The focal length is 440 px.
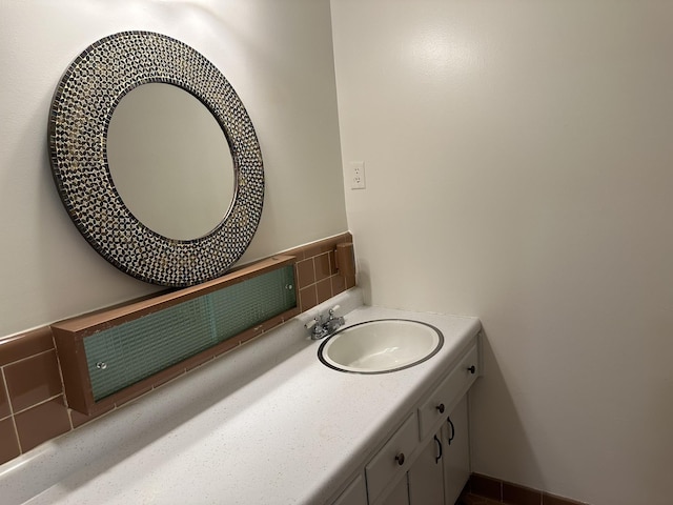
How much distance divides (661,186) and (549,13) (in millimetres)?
644

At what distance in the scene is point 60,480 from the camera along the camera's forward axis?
0.95m

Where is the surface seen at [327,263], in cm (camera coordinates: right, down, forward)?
(-4, 4, 180)

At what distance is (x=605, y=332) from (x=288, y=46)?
1.49m

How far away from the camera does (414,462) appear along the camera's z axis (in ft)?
4.43

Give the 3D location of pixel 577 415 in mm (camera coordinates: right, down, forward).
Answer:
(860, 579, 1582)

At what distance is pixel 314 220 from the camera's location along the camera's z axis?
5.79 feet

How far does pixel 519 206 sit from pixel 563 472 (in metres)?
1.00

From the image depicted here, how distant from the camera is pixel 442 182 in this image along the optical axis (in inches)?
66.3

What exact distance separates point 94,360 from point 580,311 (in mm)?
1470

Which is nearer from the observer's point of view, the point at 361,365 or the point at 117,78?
the point at 117,78

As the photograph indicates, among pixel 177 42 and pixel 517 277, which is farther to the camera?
pixel 517 277

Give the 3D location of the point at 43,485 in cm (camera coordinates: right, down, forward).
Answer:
(-61, 48, 92)

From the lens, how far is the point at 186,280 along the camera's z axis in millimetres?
1201

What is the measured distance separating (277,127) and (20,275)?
3.05 ft

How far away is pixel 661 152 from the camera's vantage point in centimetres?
132

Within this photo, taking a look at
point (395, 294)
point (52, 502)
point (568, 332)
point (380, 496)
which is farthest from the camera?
point (395, 294)

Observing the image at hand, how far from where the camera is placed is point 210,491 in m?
0.90

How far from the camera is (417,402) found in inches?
50.0

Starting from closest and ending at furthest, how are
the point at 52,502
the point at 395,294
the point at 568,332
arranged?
the point at 52,502 → the point at 568,332 → the point at 395,294

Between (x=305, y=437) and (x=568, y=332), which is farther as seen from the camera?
(x=568, y=332)

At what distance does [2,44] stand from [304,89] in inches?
39.3

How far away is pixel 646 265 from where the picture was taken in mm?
1396
